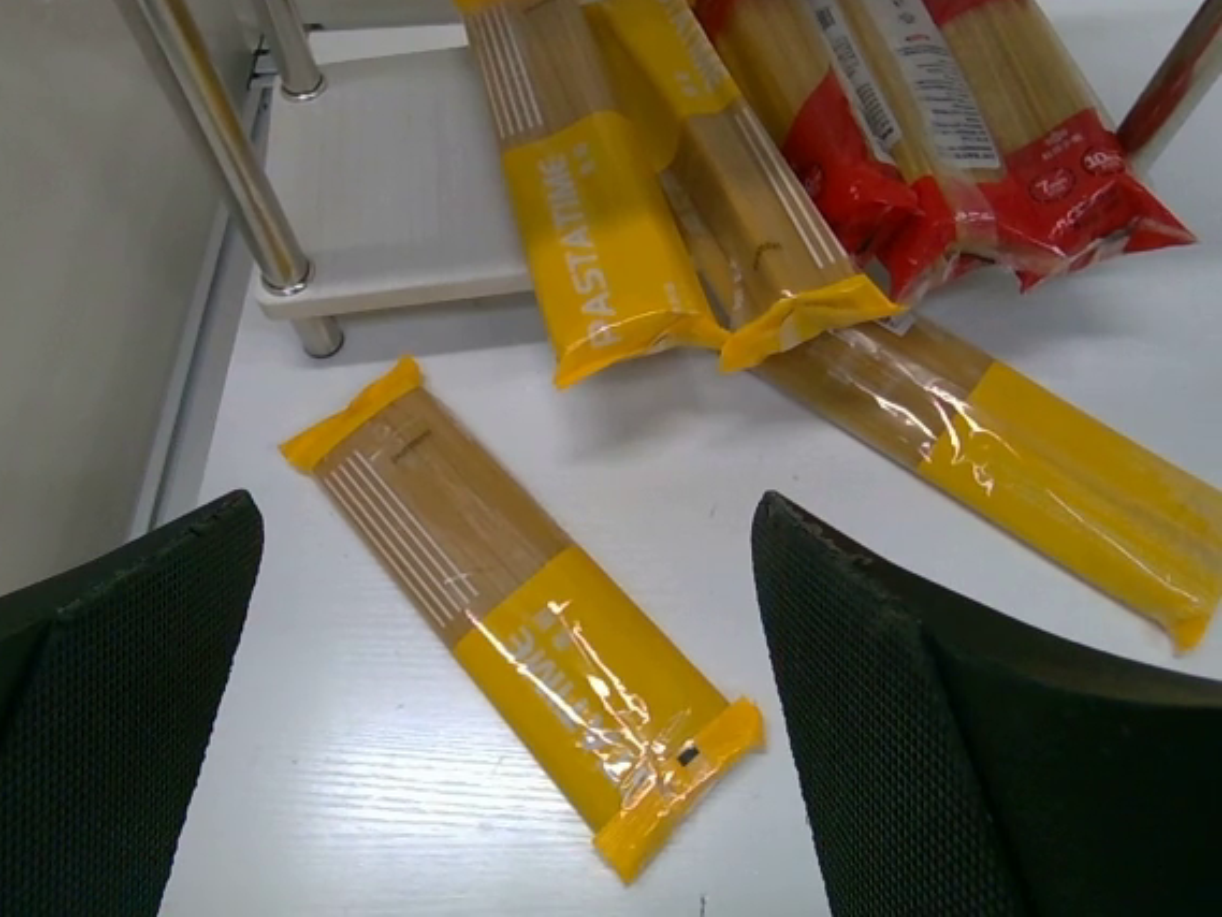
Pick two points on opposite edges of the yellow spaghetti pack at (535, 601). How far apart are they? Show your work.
Real span ≈ 26.7 cm
Opposite edges: (367, 389), (693, 799)
Span in pixels = √((693 - 367)² + (799 - 389)²) = 524 px
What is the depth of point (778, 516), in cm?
13.0
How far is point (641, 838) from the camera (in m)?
0.357
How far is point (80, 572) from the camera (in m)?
0.104
